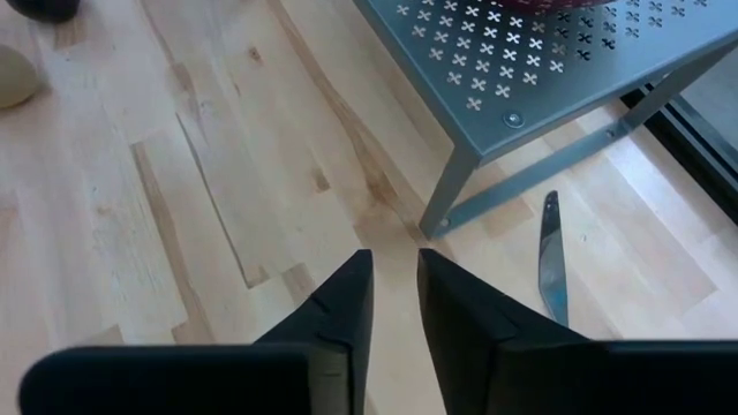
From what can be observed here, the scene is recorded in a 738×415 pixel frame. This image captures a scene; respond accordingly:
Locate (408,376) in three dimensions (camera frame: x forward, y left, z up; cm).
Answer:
(24.9, -2.8, -11.3)

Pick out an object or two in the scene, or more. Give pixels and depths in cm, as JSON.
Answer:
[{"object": "thin silver knife", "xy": [554, 259], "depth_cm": 28.1}, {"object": "stand", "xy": [554, 58], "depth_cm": 17.8}]

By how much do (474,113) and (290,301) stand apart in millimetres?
179

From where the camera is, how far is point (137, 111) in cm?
31.9

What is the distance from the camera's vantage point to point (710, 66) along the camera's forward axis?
251mm

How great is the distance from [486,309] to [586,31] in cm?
17.9

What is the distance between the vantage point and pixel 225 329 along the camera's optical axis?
257mm

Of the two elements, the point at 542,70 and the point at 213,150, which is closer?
the point at 542,70

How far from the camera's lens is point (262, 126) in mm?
317

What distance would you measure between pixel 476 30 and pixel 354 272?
0.492 feet

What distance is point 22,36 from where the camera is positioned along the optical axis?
0.344 metres

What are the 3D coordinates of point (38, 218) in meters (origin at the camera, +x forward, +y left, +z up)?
(0.282, 0.249, -0.010)

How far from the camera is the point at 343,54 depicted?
0.347m

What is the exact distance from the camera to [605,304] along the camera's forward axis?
269 mm

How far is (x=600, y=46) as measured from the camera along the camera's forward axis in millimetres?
181

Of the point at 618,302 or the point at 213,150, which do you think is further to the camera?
the point at 213,150

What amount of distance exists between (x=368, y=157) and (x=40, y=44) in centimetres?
32.0

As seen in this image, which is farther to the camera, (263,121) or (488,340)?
(263,121)
